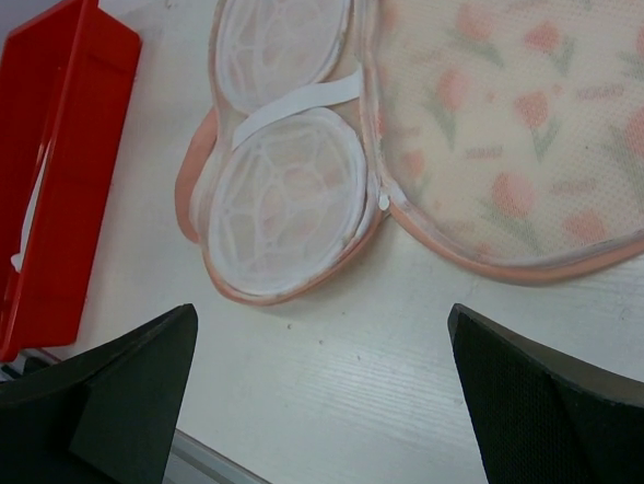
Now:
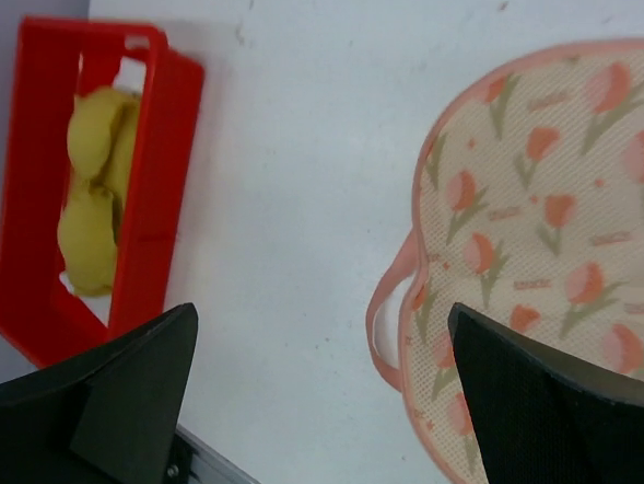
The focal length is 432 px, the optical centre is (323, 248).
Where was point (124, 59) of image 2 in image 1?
hidden
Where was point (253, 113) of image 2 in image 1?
[173, 57]
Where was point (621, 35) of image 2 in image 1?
out of view
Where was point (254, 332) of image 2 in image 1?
[163, 250]
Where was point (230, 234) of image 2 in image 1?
[150, 166]
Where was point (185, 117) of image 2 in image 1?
[119, 73]
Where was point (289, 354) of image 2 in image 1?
[190, 259]
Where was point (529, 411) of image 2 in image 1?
on the gripper
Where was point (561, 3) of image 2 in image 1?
out of view
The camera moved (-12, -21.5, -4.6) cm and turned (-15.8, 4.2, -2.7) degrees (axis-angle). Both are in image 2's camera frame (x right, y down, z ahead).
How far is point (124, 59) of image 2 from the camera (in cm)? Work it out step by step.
Same point in image 1: hidden, so can't triangulate
Depth by eye ≈ 53.9 cm
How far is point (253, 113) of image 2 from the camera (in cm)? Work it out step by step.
Same point in image 1: (173, 57)
Lens distortion: small
Without the rotation = (173, 57) rotated by (15.8, -4.2, 2.7) degrees = (117, -130)
Parallax in y = -130 - 113 = -243 px
Pixels from centre = -130 - 248 = -378 px
Depth = (focal length · move down - pixels from centre · move ahead) / parallax = (432 · (-21.5) - (-378) · (-4.6)) / (-243) = (-9288 - 1738.8) / (-243) = -11026.8 / (-243) = 45.4 cm
